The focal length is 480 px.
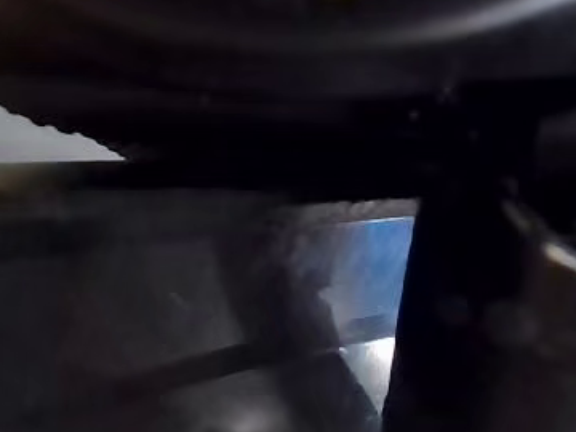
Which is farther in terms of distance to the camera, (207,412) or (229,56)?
(207,412)

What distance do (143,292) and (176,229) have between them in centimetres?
1.1

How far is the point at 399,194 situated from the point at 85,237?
0.044m

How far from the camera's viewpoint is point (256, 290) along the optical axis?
0.071 meters

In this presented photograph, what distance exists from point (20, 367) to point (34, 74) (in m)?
0.041

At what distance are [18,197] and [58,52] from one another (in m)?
0.020

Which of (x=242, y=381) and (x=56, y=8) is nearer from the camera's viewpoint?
(x=56, y=8)

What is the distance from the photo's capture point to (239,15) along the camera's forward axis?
0.049 metres

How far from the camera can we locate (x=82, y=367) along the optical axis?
69mm

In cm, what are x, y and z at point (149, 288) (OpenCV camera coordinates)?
(-2.0, 1.1, 6.8)

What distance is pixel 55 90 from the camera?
5.9cm

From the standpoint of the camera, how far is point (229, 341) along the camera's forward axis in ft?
0.237

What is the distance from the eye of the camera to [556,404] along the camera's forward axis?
0.053m

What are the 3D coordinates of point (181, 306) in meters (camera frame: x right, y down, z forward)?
(-0.016, 0.013, 0.069)

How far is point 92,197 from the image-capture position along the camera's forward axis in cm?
6.4

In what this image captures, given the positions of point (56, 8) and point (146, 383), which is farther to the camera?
point (146, 383)

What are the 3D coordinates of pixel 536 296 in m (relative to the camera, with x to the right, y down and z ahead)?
(0.027, 0.009, 0.052)

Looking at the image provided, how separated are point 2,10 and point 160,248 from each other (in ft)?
0.102

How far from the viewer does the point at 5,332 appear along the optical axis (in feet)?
0.217

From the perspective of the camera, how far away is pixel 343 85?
5.4 cm
